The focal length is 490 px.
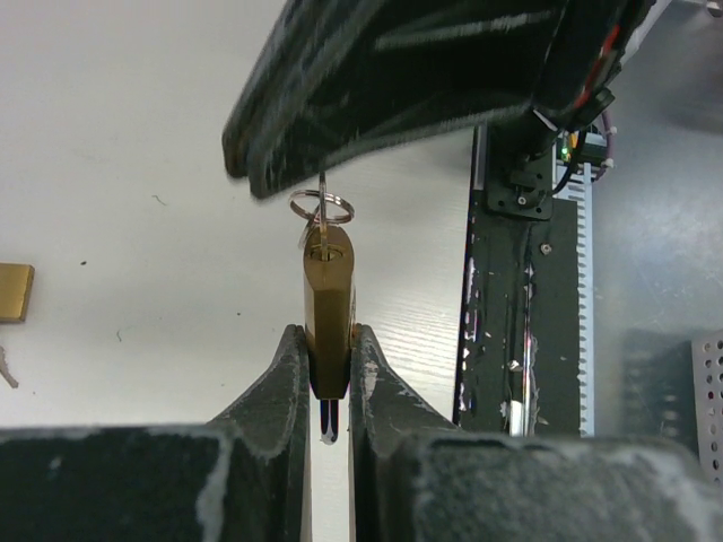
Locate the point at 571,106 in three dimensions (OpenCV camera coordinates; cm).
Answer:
(5.4, -4.2, 12.7)

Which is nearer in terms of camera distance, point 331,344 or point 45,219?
point 331,344

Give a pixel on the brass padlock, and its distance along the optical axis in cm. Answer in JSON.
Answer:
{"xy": [329, 282], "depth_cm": 11.2}

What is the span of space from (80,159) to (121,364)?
211mm

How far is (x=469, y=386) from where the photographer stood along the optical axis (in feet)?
1.484

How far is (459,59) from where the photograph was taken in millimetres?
115

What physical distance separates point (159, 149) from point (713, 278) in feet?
1.924

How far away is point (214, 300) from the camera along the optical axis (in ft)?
1.461

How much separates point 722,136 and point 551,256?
281 millimetres

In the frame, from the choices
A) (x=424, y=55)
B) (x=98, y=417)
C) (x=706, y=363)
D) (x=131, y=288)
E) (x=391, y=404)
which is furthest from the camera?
(x=706, y=363)

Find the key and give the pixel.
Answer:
[322,192]

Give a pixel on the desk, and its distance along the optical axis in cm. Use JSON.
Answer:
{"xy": [136, 113], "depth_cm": 49.4}

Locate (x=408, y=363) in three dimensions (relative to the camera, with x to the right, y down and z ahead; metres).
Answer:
(0.042, 0.085, 0.452)

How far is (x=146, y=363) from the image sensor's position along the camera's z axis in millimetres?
421

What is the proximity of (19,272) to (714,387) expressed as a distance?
2.065 ft

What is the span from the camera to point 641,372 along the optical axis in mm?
477

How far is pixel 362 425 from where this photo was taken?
0.076m

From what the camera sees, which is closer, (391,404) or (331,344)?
(391,404)

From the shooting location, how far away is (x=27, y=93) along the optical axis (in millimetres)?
486

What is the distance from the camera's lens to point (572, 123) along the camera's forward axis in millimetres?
429
